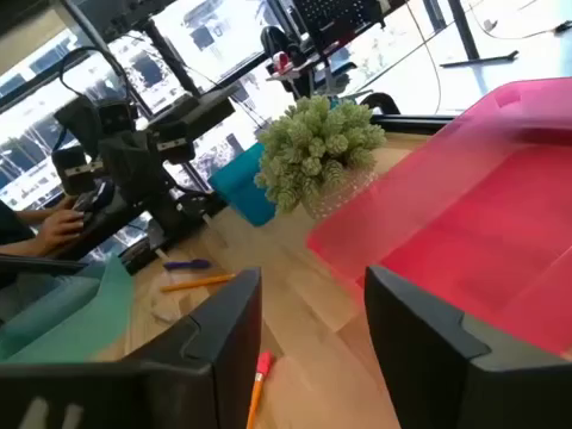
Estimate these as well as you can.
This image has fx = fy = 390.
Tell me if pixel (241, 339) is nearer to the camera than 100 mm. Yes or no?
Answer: yes
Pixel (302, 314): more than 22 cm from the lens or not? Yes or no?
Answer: yes
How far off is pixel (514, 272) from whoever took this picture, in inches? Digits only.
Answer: 11.1
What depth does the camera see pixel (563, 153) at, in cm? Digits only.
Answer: 35.6
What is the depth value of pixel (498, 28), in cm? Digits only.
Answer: 344.0
